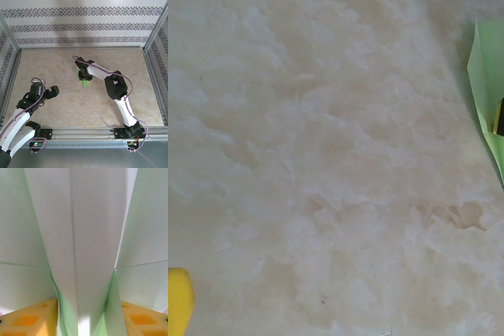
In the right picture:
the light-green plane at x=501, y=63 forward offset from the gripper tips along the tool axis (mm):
297
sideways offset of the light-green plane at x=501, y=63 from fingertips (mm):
167 right
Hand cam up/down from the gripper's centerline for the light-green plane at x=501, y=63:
up
